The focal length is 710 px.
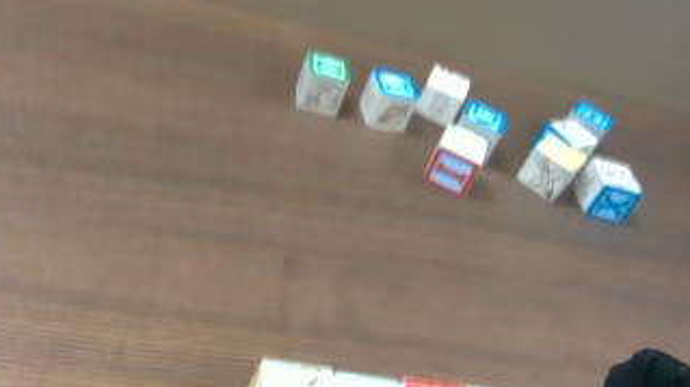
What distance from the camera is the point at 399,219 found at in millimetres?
432

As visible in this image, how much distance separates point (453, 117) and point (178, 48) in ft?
0.687

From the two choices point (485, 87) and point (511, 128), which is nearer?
point (511, 128)

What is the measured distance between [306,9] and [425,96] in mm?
139

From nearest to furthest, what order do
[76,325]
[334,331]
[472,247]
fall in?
1. [76,325]
2. [334,331]
3. [472,247]

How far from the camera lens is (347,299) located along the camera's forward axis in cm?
36.6

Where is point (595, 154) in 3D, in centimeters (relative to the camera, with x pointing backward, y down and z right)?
(-58.7, -3.3, 20.2)

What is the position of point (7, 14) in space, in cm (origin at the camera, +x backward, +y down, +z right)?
(-45.3, -12.2, -23.0)

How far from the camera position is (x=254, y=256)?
0.365 metres

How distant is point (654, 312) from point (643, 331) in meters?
0.023

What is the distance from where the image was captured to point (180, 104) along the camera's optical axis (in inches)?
17.46

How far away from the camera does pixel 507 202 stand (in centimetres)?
48.9

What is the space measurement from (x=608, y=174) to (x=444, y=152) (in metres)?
0.127

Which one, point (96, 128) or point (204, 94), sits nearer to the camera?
point (96, 128)

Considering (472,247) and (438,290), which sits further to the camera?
(472,247)

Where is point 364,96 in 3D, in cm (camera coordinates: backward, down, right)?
(-50.5, -7.0, 1.3)

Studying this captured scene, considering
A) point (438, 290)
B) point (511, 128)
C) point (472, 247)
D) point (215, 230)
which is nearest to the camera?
point (215, 230)

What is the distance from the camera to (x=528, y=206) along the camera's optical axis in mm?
493

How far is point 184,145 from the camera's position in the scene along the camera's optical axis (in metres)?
0.413

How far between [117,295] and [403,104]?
0.253 metres

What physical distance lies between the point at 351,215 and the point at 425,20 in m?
0.262

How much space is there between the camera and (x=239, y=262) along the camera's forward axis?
1.175 ft

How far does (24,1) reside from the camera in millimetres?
472
